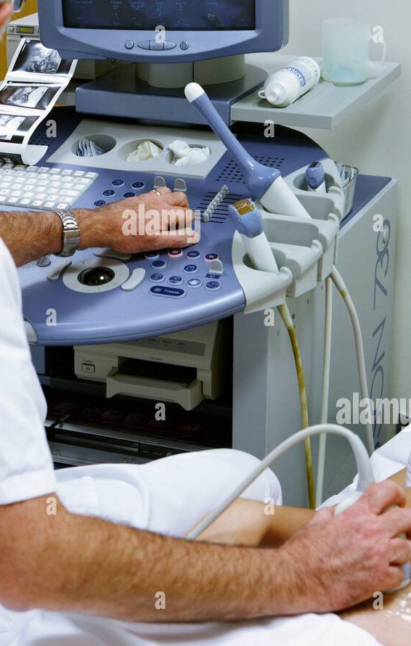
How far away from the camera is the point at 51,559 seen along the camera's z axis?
100 cm

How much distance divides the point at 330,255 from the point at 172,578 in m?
0.73

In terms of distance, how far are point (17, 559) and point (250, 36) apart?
111cm

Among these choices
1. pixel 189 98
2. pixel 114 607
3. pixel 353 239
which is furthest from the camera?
pixel 353 239

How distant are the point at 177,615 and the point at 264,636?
3.6 inches

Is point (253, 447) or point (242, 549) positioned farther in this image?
point (253, 447)

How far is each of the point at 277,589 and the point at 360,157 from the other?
1.43 metres

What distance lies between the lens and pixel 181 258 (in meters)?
1.59

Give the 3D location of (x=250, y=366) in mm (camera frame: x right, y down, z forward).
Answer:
(67, 66, 1679)

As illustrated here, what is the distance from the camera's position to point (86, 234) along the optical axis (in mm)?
1599

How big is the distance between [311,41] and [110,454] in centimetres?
102

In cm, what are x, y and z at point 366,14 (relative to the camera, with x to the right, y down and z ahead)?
(33, -64, 226)

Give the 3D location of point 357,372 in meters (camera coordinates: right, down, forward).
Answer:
(0.29, 0.10, 2.15)

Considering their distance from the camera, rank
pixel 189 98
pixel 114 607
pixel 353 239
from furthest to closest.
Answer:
pixel 353 239
pixel 189 98
pixel 114 607

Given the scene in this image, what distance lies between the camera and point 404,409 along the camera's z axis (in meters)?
2.57

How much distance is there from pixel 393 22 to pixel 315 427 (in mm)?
1268

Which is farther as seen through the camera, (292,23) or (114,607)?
(292,23)

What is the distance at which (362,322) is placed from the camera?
2152 millimetres

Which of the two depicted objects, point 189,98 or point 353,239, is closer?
point 189,98

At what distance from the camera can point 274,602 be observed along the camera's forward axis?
1138mm

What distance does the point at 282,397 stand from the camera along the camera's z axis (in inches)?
69.0

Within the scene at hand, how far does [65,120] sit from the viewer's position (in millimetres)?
2056

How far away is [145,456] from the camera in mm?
1854
